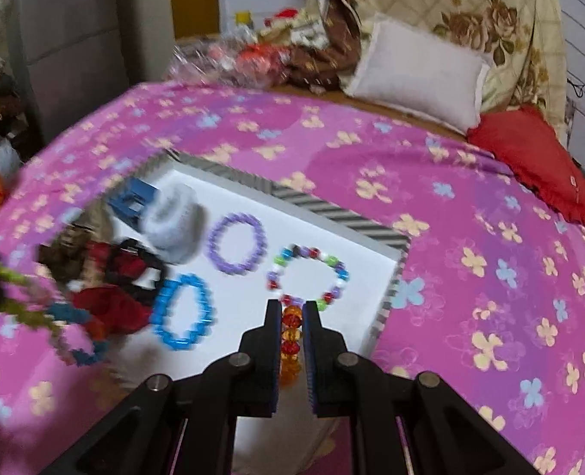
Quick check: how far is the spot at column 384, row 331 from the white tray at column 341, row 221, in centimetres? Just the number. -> 11.1
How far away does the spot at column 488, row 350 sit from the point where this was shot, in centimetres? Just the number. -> 17.9
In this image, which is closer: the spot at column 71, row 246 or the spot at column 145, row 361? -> spot at column 145, row 361
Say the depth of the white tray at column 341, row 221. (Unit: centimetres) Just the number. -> 25.2
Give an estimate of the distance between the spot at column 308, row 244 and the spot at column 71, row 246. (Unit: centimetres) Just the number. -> 26.3
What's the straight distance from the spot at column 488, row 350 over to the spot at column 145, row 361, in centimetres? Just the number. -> 30.3
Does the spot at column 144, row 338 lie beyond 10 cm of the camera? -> yes
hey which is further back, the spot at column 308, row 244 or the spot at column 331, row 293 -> spot at column 308, row 244
